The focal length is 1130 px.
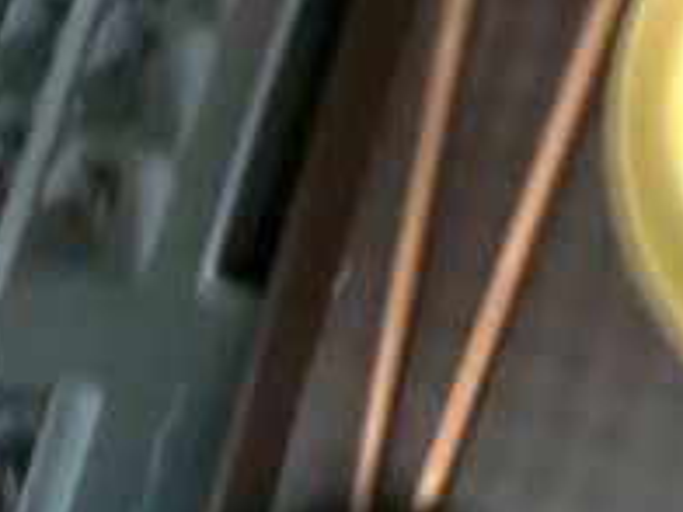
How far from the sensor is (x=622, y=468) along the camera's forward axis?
0.31 m

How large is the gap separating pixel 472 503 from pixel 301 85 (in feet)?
0.47

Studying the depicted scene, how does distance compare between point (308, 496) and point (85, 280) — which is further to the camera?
point (308, 496)

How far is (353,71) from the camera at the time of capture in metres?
0.37

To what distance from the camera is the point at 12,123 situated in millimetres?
467

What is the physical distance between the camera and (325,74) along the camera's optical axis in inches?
14.93

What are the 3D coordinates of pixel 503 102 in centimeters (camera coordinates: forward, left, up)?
(34.5, -5.0, 4.7)

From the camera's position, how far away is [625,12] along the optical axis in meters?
0.32

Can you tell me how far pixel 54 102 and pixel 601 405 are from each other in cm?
17.0

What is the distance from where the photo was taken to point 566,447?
0.32m

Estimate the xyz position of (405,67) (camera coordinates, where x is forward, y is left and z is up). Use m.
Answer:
(0.369, -0.022, 0.061)

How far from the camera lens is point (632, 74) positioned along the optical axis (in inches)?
11.85

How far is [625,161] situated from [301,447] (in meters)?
0.15

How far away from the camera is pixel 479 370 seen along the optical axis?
336mm

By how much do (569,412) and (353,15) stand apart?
0.15 m

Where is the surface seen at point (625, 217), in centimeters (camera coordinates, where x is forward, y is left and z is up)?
(29.7, -7.7, 1.0)

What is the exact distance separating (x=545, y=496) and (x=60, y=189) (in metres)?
0.16

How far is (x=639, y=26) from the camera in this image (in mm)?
299

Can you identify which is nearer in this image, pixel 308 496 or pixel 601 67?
pixel 601 67

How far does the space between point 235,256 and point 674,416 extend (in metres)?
0.15
